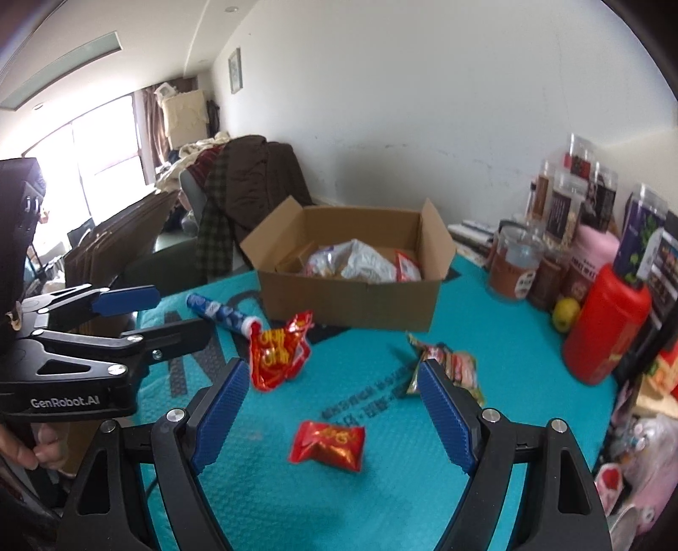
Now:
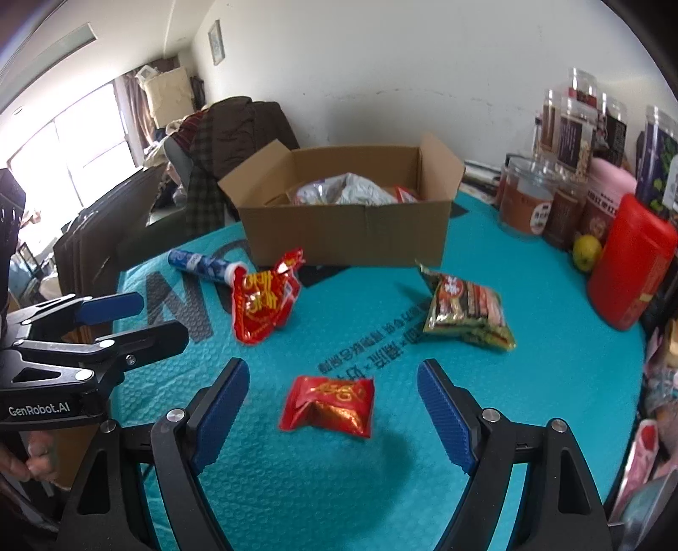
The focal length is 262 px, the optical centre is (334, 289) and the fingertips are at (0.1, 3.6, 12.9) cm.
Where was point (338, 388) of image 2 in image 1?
[337, 432]
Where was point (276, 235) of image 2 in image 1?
[288, 297]
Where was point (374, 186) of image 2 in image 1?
[377, 255]
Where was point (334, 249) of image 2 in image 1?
[338, 313]
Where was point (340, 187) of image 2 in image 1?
[347, 254]
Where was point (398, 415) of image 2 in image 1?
[383, 454]
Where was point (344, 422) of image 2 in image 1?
[340, 459]
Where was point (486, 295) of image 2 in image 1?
[462, 363]
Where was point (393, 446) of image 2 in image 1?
[378, 478]
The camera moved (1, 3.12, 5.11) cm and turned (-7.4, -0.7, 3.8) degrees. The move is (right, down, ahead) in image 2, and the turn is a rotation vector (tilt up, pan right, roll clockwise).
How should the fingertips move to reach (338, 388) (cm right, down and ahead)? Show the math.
In image 1: (337, 432)
Lens distortion: too large to triangulate
Estimated depth ≈ 17.4 cm
Right of the camera ≈ 0.3 cm
Down from the camera ≈ 6.9 cm
From the fingertips = (right, down, depth) - fingertips = (0.3, 6.9, 17.4) - (0.1, 3.6, 12.9) = (0.2, 3.3, 4.5) cm
Is that point where the fingertips would close? no
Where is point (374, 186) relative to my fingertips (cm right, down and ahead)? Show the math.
In image 1: (377, 255)
Lens distortion: too large to triangulate
Estimated depth ≈ 32.1 cm
Right of the camera ≈ 5.2 cm
Down from the camera ≈ -13.5 cm
From the fingertips = (right, down, depth) - fingertips = (5.2, -13.5, 32.1) - (0.1, 3.6, 12.9) = (5.1, -17.1, 19.2) cm
Is that point where the fingertips would close? no
